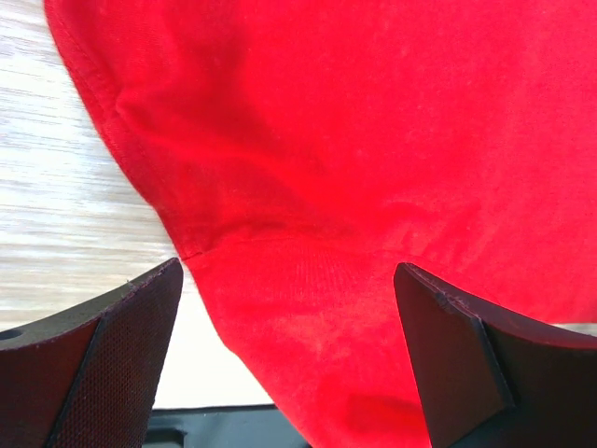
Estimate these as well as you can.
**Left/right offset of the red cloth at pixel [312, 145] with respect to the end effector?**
Right by 0.9 cm.

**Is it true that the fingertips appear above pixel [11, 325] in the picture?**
Yes.

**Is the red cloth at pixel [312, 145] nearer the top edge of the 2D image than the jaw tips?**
Yes.

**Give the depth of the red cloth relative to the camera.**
Around 16.1 cm.

